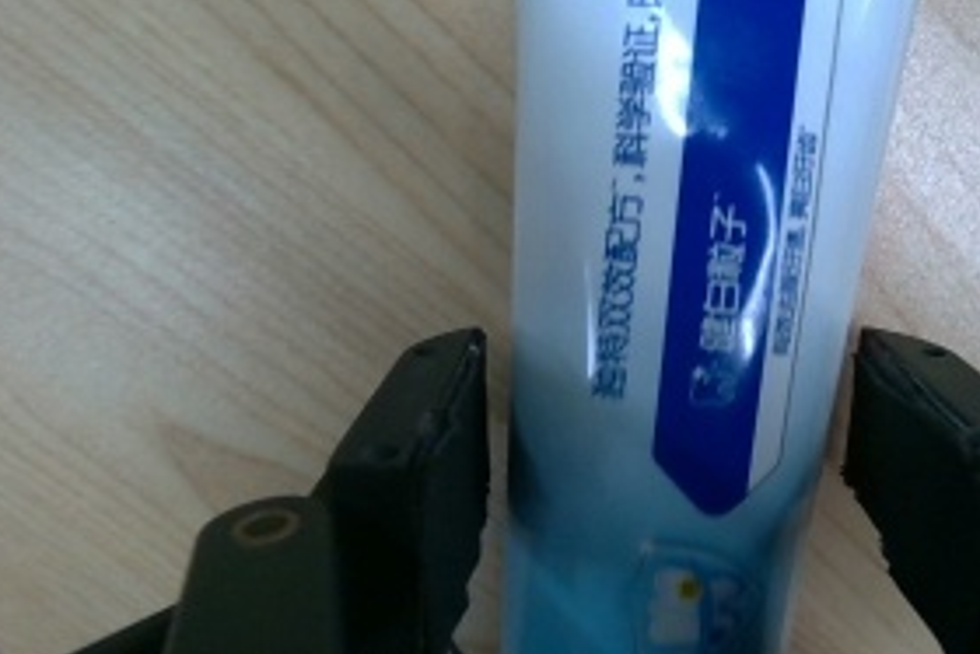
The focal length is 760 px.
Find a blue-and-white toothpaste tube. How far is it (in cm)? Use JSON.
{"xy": [715, 33], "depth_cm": 6.4}
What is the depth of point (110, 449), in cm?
12.2
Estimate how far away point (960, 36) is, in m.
0.099
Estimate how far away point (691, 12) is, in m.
0.064
